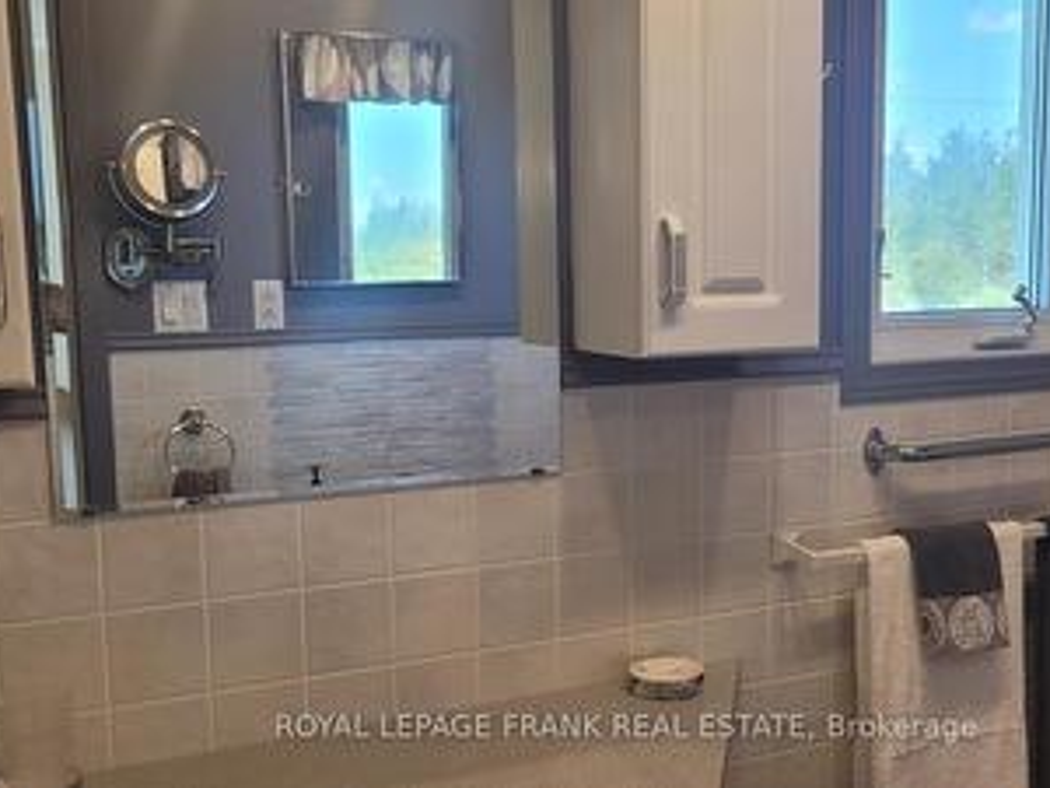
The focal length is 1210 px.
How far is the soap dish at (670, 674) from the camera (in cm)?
168.1
